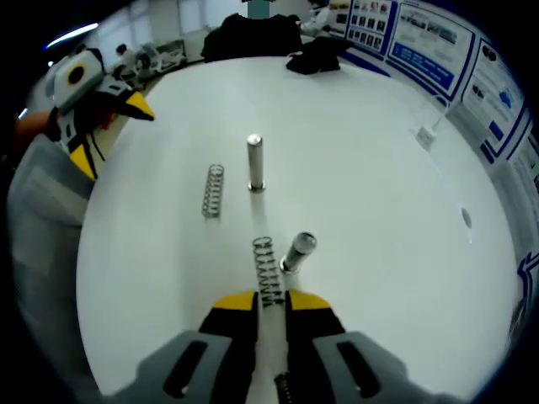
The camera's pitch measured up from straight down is 31 deg.
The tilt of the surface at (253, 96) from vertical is 90 deg.
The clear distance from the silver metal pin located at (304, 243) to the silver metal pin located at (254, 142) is 0.06 m.
